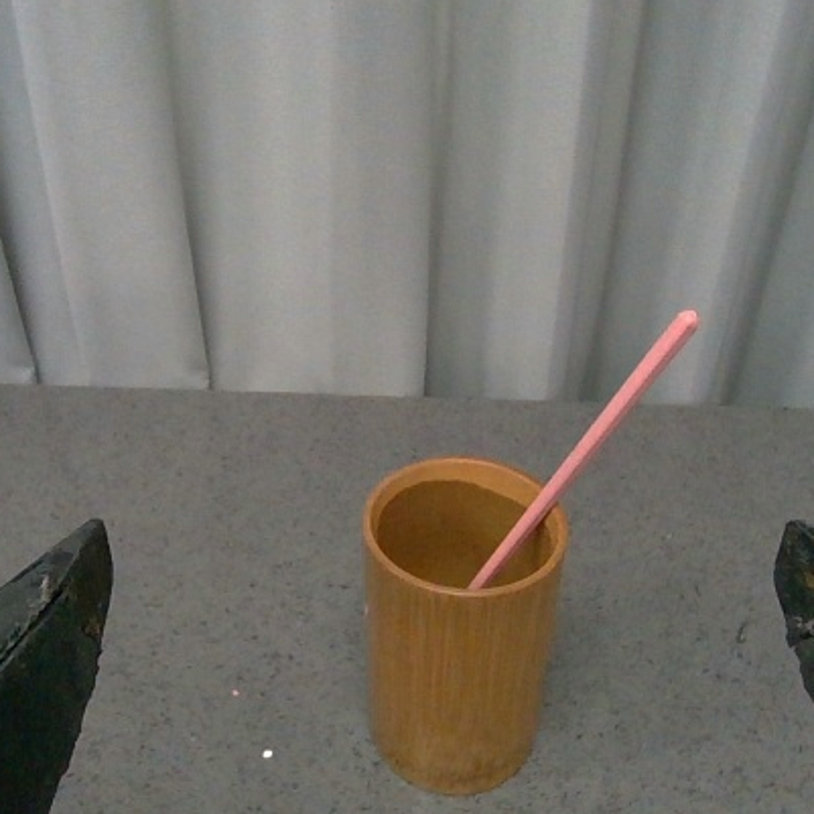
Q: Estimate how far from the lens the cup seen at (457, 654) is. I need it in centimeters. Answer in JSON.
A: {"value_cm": 31.0}
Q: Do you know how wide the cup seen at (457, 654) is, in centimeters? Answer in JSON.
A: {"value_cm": 7.4}
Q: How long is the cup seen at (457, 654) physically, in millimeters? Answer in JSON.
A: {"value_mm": 148}
